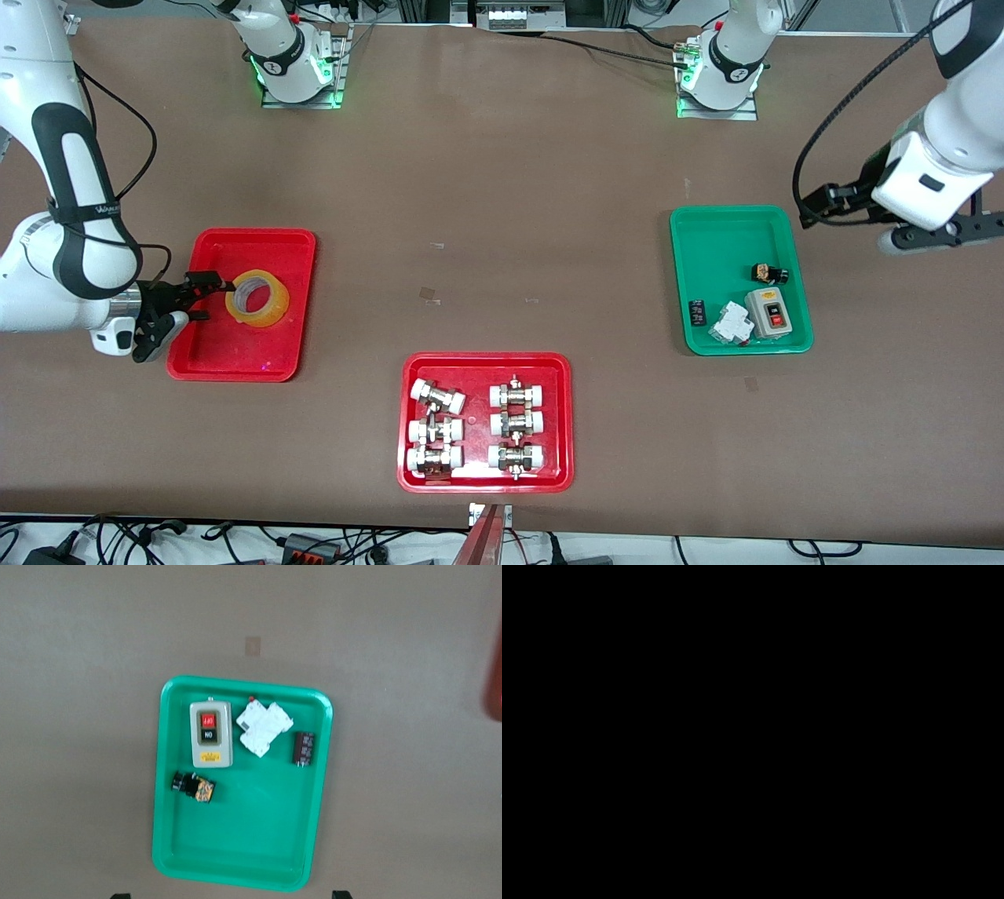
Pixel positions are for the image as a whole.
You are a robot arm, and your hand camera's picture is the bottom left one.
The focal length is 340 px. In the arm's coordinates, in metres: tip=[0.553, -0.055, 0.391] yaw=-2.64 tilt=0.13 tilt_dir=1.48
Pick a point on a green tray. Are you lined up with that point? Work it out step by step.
Green tray: pixel (235, 845)
Where the gripper would land: (265, 761)
Offset right in the picture ≈ -0.054 m
Offset up in the picture ≈ -0.145 m
Picture right, in the arm's axes = (cos(yaw), sin(yaw)) = (cos(-2.64), sin(-2.64)) = (-0.877, -0.481)
Picture up, in the arm's axes = (-sin(yaw), cos(yaw)) = (0.481, -0.877)
Move = offset right * picture right + offset up * picture up = -0.054 * (-0.877, -0.481) + (-0.145) * (0.481, -0.877) = (-0.022, 0.153) m
Goal = tip + move = (0.553, -0.055) + (-0.022, 0.153) = (0.531, 0.098) m
Length of the move = sqrt((-0.022)^2 + 0.153^2) = 0.155 m
Lined up (within 0.02 m)? 0.155 >= 0.02, so no
